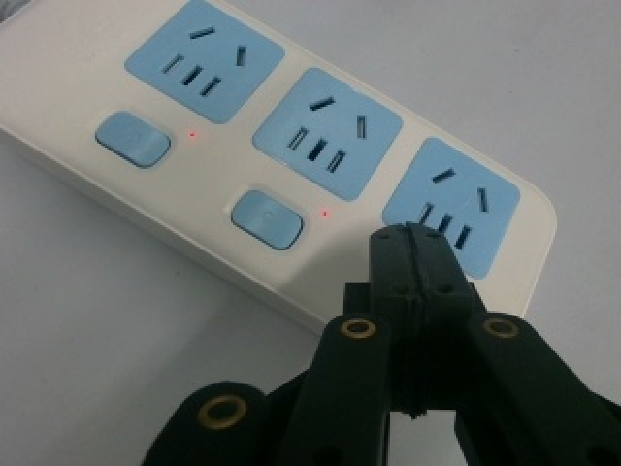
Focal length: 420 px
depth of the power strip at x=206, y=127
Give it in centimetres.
From the viewpoint of this photo, the power strip at x=206, y=127 is 11.7 cm away.
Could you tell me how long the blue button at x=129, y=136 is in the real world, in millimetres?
The length of the blue button at x=129, y=136 is about 18 mm.
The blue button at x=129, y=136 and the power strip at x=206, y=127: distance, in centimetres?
Between the blue button at x=129, y=136 and the power strip at x=206, y=127, the distance is 2.0 cm.
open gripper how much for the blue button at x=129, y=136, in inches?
The true width of the blue button at x=129, y=136 is 0.4 in.
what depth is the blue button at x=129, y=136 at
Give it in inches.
The blue button at x=129, y=136 appears at a camera distance of 4.4 in.
